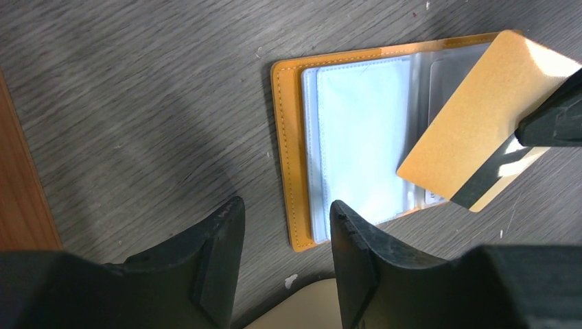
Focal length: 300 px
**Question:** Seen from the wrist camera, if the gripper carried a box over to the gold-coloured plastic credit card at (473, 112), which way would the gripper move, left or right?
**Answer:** Right

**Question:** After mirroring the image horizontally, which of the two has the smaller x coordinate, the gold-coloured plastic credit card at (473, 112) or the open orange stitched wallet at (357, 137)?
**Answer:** The gold-coloured plastic credit card

